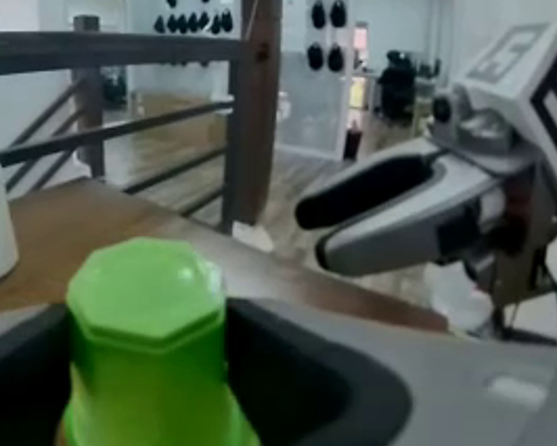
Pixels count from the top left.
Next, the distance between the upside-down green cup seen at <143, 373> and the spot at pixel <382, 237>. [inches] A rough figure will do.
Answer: Approximately 5 in.
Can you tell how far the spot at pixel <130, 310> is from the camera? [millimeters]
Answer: Approximately 94 mm.
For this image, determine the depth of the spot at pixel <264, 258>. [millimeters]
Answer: Approximately 405 mm.
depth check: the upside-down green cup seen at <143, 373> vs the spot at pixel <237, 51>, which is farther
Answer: The spot at pixel <237, 51>.
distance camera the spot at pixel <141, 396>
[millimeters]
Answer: Approximately 100 mm.
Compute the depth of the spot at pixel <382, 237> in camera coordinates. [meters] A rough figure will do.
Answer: Approximately 0.18 m.
